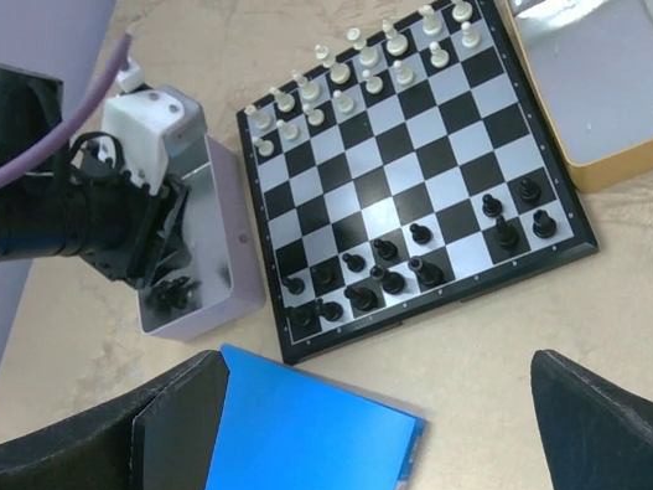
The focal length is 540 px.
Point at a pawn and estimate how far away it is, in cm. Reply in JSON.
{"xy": [440, 56], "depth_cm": 48.1}
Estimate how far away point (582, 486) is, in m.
0.113
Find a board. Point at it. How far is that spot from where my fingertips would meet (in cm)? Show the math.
Where the fingertips would meet: at (377, 361), depth: about 15.0 cm
Board: at (440, 142), depth: about 46.8 cm
Forward = object depth - fingertip depth = 46.8 - 15.0 = 31.8 cm
Right of the fingertips: about 5.2 cm
Down from the fingertips: about -15.8 cm
Distance = sqrt(forward^2 + right^2 + down^2) = sqrt(31.8^2 + 5.2^2 + (-15.8)^2) = 35.9 cm
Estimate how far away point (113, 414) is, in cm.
9.6
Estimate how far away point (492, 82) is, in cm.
46.0
